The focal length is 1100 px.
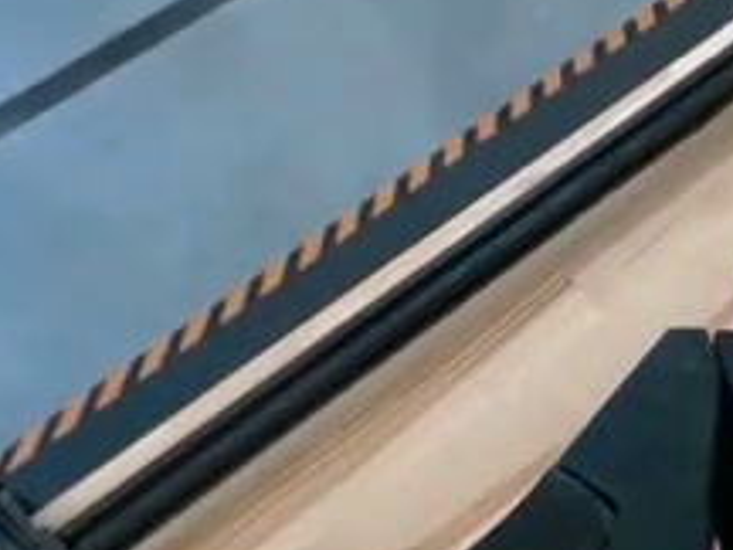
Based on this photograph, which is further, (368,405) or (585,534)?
(368,405)

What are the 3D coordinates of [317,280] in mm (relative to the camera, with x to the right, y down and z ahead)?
(-63, 5, 1657)

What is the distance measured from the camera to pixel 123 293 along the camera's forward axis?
1746mm

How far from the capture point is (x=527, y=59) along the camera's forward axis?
1781 mm

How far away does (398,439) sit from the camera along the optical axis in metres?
0.525

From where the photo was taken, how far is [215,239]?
5.757ft

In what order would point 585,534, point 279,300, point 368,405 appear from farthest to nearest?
point 279,300 → point 368,405 → point 585,534

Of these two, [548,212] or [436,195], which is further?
[436,195]

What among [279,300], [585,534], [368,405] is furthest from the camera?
[279,300]

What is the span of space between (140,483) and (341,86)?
54.36 inches

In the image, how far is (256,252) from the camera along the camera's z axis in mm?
1722

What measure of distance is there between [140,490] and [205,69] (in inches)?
58.86

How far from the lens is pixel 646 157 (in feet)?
1.849

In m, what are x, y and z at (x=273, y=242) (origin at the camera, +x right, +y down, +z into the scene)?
(-0.130, -0.051, 1.721)

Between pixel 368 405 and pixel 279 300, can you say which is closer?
pixel 368 405

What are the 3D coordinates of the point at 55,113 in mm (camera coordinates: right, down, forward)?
(-504, -275, 1986)

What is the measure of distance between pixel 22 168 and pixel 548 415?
5.177 ft

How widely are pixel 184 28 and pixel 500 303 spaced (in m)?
1.582

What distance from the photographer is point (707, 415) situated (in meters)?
0.081

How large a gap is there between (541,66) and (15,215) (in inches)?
33.86

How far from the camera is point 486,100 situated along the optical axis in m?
1.755

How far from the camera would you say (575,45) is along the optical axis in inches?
69.60

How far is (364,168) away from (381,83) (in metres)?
0.174
